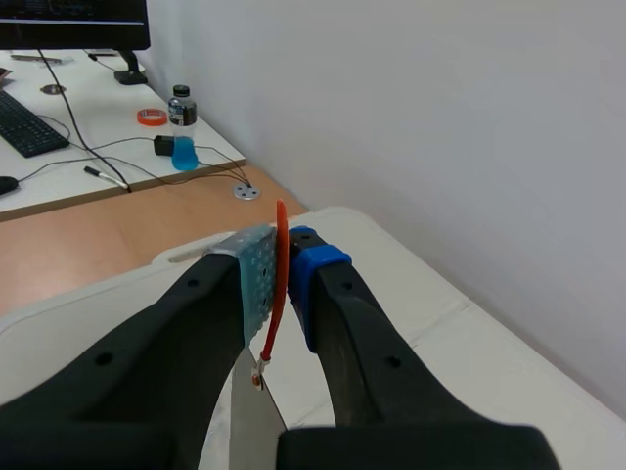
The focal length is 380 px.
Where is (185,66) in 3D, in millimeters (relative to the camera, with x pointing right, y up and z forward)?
(-468, 586, 1337)

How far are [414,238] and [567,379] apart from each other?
0.374 meters

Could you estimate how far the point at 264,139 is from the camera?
3.572 ft

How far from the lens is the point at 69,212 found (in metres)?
0.869

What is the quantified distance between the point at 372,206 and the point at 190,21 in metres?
0.893

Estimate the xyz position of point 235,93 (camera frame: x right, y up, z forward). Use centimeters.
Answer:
(-24.8, 41.4, 113.7)

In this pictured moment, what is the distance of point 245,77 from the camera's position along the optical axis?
3.489ft

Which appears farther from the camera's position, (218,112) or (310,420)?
(218,112)

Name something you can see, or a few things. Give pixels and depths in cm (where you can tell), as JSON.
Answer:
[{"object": "plate", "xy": [248, 425]}, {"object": "orange handle", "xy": [278, 284], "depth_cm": 12.5}]

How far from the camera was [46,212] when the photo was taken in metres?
0.859

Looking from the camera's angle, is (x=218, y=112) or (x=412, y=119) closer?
(x=412, y=119)

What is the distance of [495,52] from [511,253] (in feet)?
1.019

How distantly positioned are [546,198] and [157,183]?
0.889m

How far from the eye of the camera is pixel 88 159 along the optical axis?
1.026 meters

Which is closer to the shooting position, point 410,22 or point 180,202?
point 410,22

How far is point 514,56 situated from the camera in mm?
531

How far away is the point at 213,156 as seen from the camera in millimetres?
1140

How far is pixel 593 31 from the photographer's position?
0.458 meters
